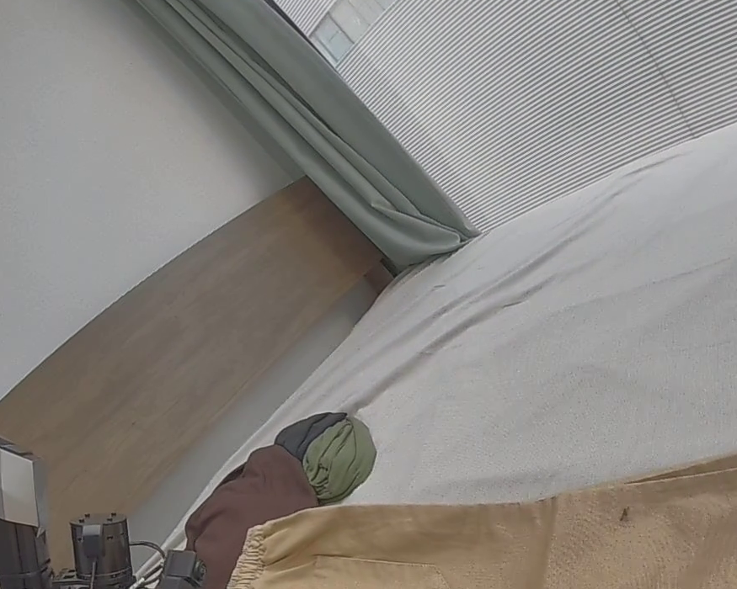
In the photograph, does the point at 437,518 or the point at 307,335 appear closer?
the point at 437,518

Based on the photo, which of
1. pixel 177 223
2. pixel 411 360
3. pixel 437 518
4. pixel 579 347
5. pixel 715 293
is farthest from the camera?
pixel 177 223

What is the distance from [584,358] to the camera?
419mm

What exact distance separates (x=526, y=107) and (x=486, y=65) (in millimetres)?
160

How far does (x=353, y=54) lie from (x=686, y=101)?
3.151ft

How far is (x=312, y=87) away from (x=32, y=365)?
1065 millimetres

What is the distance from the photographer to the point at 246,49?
1.340 metres

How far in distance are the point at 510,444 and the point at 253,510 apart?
1.155ft

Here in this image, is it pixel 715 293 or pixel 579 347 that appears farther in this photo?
pixel 579 347

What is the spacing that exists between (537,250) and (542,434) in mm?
550

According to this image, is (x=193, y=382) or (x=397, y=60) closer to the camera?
(x=193, y=382)

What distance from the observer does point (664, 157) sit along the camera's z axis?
2.876 feet

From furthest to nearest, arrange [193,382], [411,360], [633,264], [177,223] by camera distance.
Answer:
1. [177,223]
2. [193,382]
3. [411,360]
4. [633,264]

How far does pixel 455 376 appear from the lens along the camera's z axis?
0.578m

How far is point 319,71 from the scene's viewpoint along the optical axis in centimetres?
130.1

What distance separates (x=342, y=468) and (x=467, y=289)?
1.646ft

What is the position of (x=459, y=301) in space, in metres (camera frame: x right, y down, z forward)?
(0.176, 0.010, 0.851)

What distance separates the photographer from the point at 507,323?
625 mm

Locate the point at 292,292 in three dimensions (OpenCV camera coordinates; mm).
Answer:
(-226, -10, 1327)

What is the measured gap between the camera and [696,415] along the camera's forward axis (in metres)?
0.258

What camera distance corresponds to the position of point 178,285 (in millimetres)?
1130

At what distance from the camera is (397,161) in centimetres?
134.8

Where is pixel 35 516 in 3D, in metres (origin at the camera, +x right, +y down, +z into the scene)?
(-0.315, 0.181, 0.307)
